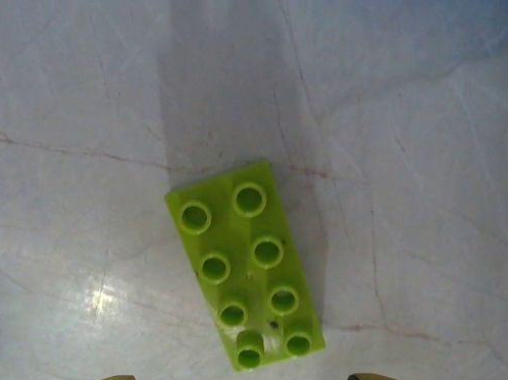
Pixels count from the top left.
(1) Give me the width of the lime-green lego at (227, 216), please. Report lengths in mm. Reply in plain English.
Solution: Around 31 mm, I'd say.
